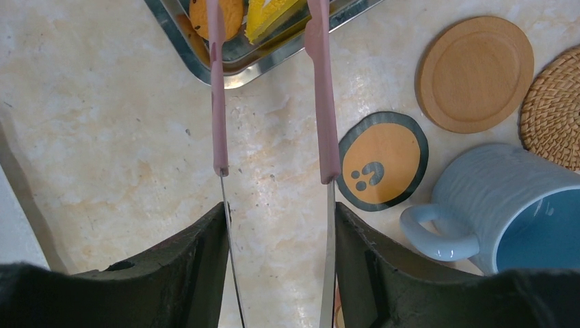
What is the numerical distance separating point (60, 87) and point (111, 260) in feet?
0.568

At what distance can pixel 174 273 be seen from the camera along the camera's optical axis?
6.9 cm

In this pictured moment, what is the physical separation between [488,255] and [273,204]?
17.2cm

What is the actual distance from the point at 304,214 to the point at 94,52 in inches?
8.93

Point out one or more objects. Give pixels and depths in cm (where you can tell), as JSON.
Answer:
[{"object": "tray", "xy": [274, 61], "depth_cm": 23.0}, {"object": "yellow slice", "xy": [274, 10]}]

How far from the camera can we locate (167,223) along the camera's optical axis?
0.940 ft

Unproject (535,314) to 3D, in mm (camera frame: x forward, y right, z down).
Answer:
(32, 27, 17)

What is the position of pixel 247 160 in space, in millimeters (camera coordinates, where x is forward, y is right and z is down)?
(266, -38, -5)

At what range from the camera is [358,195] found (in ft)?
0.892

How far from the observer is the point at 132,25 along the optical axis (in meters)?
0.234

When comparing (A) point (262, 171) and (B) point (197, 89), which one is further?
(A) point (262, 171)

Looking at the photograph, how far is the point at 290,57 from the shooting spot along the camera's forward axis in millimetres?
229

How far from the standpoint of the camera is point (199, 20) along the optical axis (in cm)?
22.5

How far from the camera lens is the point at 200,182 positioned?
273 millimetres

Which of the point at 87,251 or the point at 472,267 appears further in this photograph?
the point at 87,251

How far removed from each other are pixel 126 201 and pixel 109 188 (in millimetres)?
19

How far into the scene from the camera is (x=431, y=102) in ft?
0.791

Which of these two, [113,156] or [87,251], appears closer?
[113,156]
